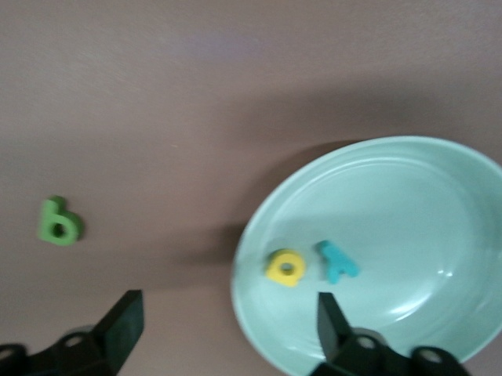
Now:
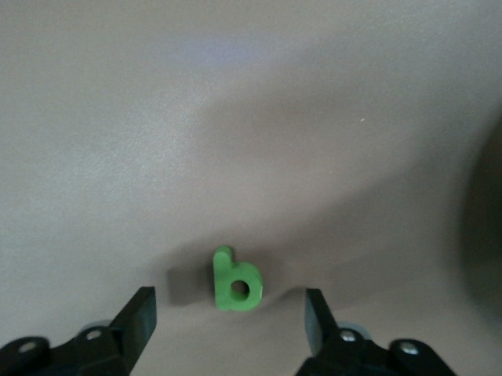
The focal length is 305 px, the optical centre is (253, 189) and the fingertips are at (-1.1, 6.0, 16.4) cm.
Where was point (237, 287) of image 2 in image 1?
[58, 227]
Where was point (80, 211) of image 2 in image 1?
out of view
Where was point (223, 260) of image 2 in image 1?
[50, 206]
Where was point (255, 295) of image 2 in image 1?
[71, 237]
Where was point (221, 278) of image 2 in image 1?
[45, 218]
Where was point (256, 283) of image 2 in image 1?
[74, 229]
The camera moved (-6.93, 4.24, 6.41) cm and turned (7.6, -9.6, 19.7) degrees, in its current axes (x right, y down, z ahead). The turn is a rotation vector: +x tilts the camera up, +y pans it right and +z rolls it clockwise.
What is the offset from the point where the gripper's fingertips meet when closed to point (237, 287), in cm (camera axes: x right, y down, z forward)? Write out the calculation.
Same point in image 1: (58, 227)
Lens distortion: small
With the camera's turn undone = (58, 227) rotated by (-7.6, 9.6, -19.7) degrees = (146, 316)
Shift in x = 146 - 237 = -91 px
Pixels from centre = 146 - 253 = -107 px
Depth = (focal length · move right - pixels from centre · move ahead) / shift = (305 · (-6.93) - (-107) · 6.41) / (-91) = (-2113.65 - (-685.87)) / (-91) = -1427.78 / (-91) = 15.7 cm
Right of the camera = (x - centre x) · depth / focal length = (237 - 253) · 15.7 / 305 = -0.8 cm
Down from the camera = (y - centre y) · depth / focal length = (287 - 189) · 15.7 / 305 = 5.0 cm
Offset = (right, down, depth) - fingertips = (-0.8, 5.0, 15.7) - (-1.1, 6.0, 16.4) = (0.3, -1.0, -0.7) cm
Between the fingers? maybe
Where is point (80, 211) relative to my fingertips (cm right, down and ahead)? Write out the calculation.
Same point in image 1: out of view, so can't triangulate
Depth ≈ 15.7 cm
Right of the camera = (x - centre x) · depth / focal length = (80 - 253) · 15.7 / 305 = -8.9 cm
Down from the camera = (y - centre y) · depth / focal length = (211 - 189) · 15.7 / 305 = 1.1 cm
Offset = (right, down, depth) - fingertips = (-8.9, 1.1, 15.7) - (-1.1, 6.0, 16.4) = (-7.8, -4.9, -0.7) cm
Between the fingers? no
